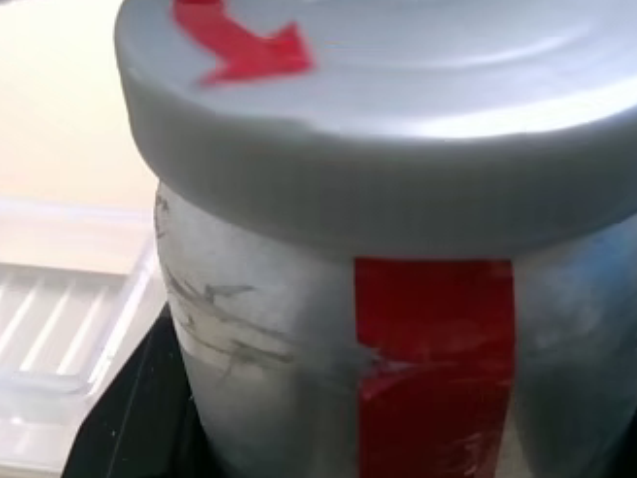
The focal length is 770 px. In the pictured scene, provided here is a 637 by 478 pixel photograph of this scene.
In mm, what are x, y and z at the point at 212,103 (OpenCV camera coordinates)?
(-9, -11, 65)

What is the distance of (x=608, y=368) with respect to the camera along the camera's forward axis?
0.260 ft

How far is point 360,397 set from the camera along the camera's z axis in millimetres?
74

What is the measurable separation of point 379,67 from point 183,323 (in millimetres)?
38

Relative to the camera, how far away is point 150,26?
7.7 centimetres

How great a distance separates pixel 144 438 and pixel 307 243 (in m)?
0.04

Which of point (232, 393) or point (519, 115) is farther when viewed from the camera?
point (232, 393)

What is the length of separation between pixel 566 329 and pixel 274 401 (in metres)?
0.03

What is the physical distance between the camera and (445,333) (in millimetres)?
70

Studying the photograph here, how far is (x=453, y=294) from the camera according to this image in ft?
0.23

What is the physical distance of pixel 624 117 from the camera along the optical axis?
2.38 inches

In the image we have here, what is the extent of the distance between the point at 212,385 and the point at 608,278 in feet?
0.15

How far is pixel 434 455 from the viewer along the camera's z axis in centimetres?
7.7

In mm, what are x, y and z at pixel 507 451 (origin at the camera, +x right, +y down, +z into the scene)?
(20, 22, 79)

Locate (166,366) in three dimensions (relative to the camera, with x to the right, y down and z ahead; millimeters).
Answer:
(-20, 17, 103)

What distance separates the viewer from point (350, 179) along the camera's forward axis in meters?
0.06

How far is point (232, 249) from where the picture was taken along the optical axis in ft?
0.24

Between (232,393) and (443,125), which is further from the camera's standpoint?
(232,393)

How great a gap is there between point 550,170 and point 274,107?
23 millimetres
